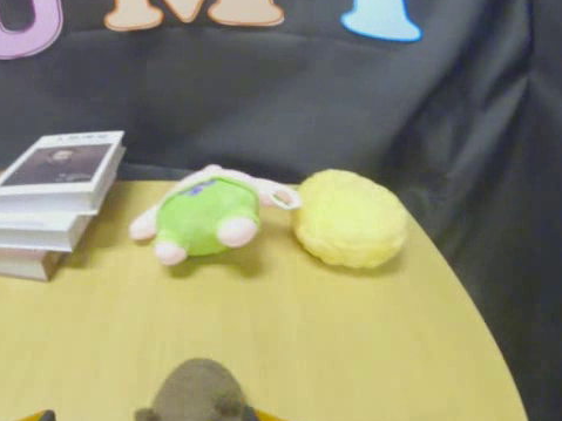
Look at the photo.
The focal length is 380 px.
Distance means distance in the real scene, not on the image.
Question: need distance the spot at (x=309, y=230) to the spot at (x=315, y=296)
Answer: 103 mm

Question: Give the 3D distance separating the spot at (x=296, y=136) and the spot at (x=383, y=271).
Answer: 407 mm

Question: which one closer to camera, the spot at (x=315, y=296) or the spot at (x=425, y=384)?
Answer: the spot at (x=425, y=384)

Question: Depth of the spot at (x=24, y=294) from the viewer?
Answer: 387 mm

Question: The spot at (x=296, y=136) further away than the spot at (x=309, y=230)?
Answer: yes

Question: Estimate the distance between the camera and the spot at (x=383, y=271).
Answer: 534 mm

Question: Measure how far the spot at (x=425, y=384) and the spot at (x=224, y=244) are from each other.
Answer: 299 mm

